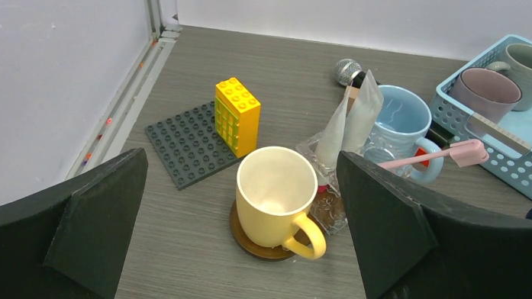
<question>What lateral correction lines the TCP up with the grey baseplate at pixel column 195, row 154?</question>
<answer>0.071m to the left.</answer>
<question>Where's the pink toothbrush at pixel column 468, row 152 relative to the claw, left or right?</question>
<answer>Right.</answer>
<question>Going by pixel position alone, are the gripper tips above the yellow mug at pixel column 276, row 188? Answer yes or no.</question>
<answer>Yes.</answer>
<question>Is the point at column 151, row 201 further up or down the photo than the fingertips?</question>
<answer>Down.</answer>
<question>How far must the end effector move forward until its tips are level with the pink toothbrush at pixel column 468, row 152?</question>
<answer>About 0.090m.</answer>
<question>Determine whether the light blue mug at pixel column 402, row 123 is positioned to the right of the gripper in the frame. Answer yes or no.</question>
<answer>Yes.</answer>
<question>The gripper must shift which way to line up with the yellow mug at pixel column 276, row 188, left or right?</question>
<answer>Right.</answer>
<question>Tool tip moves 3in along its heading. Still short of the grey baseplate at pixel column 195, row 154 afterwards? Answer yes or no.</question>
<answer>Yes.</answer>
